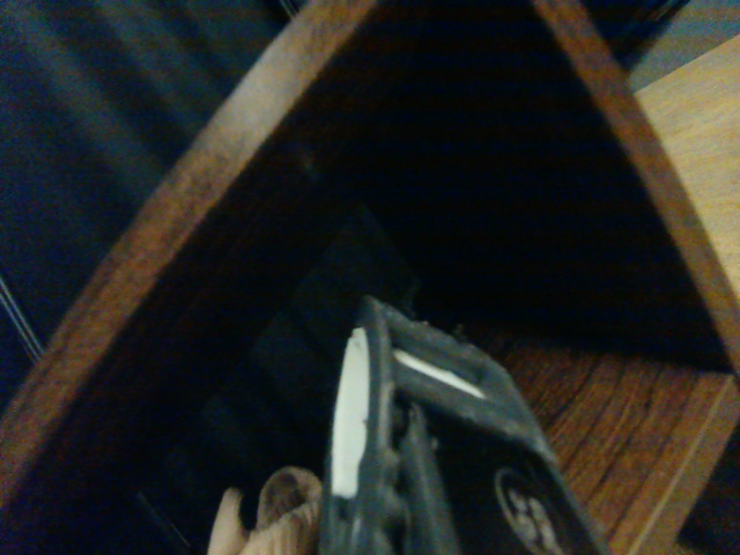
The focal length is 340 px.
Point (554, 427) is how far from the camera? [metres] That's 0.144 m.
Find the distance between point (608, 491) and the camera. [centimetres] I'd estimate 11.1 cm.
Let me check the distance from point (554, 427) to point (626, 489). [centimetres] About 3.7 cm apart.
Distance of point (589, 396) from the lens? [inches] Close to 5.6 in.
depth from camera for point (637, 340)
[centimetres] It's roughly 13.8 cm from the lens.
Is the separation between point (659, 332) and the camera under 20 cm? yes
